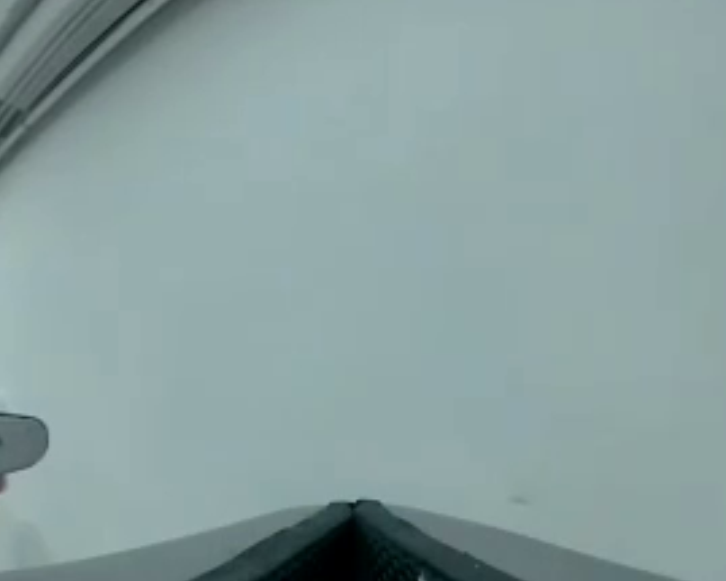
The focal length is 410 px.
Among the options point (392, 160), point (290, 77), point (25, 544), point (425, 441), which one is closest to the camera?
point (425, 441)

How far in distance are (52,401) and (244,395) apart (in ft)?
2.633

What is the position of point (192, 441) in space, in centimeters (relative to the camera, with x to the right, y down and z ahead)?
(-32.7, 29.0, 71.9)

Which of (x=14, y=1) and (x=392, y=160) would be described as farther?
(x=14, y=1)

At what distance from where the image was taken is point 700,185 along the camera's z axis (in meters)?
0.444

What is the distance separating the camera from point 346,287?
64.8cm

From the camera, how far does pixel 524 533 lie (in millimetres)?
442

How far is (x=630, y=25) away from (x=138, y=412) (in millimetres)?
1199

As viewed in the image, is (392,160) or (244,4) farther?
(244,4)

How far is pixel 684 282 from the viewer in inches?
17.02

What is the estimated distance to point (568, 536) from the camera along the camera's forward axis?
1.380 feet

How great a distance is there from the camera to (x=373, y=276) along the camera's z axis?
2.073 feet

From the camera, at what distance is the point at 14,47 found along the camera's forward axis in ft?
4.015

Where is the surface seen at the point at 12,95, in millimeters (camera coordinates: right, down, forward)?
(-1759, -1003, 1567)

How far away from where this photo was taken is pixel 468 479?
493 mm

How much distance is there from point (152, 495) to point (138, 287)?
484mm

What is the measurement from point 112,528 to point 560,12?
55.22 inches

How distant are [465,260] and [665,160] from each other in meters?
0.312

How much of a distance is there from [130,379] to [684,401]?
3.354 feet

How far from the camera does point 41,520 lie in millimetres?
929

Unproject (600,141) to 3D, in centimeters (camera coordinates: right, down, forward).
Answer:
(33.7, -21.2, 52.0)

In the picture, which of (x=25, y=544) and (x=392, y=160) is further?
(x=25, y=544)

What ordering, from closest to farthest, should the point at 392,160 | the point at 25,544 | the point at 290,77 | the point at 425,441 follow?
the point at 425,441
the point at 392,160
the point at 290,77
the point at 25,544
